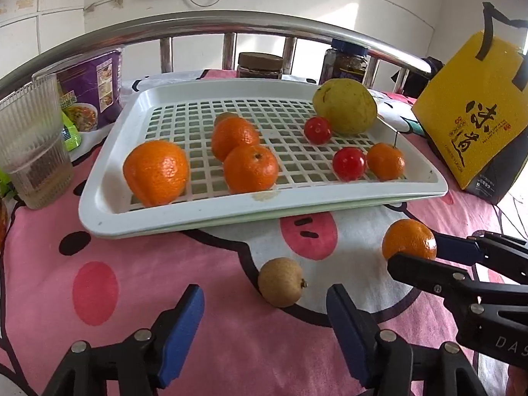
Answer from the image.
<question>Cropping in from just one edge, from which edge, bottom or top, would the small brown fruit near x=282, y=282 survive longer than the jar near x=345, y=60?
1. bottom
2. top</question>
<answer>2</answer>
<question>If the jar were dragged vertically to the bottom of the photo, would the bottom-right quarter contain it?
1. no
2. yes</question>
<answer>2</answer>
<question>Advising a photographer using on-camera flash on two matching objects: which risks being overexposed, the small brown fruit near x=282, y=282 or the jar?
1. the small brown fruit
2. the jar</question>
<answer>1</answer>
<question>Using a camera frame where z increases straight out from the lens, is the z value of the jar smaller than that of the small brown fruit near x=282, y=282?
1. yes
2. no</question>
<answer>2</answer>
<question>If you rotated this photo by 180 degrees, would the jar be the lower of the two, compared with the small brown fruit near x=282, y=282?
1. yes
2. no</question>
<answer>1</answer>
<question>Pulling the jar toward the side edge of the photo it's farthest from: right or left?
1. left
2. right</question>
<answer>1</answer>
